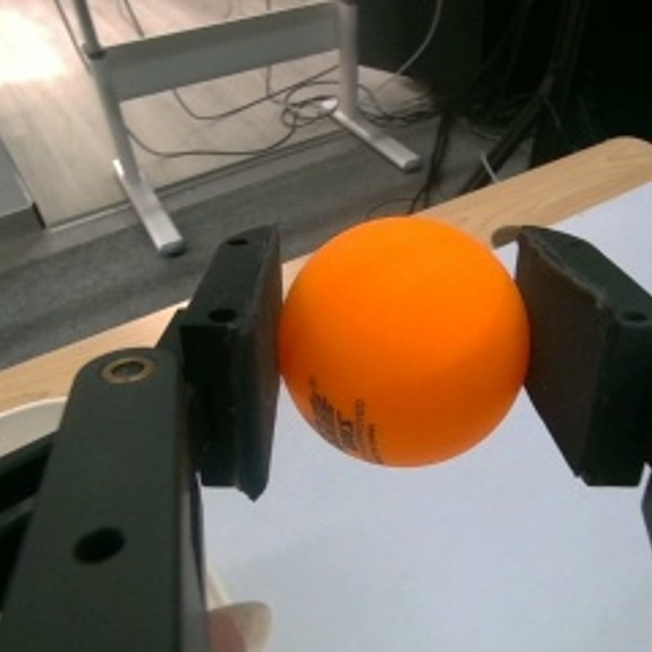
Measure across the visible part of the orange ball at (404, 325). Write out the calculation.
Real span: about 4.6 cm
Endpoints: (404, 218), (404, 465)
Apparent span = 465 - 218 = 247 px
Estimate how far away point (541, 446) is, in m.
0.35
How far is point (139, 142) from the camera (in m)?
2.01
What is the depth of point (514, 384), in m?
0.11
